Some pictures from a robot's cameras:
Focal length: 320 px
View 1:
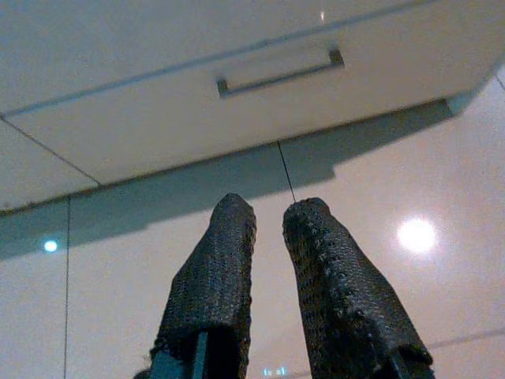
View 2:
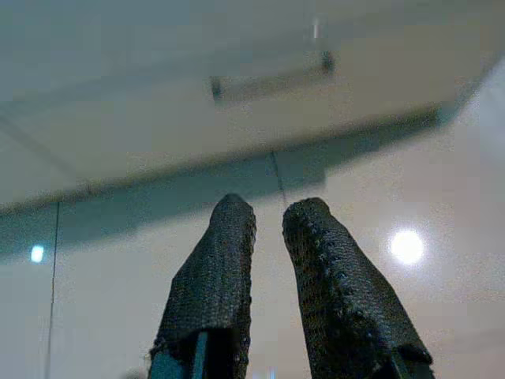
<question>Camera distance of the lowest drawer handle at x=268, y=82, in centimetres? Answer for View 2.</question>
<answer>52.6 cm</answer>
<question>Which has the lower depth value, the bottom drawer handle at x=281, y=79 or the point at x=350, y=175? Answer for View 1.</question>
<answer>The bottom drawer handle at x=281, y=79</answer>
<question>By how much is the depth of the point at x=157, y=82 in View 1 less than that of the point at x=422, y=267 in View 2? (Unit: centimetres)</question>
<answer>17.4 cm</answer>
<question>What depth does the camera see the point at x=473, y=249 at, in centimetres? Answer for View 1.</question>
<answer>66.2 cm</answer>
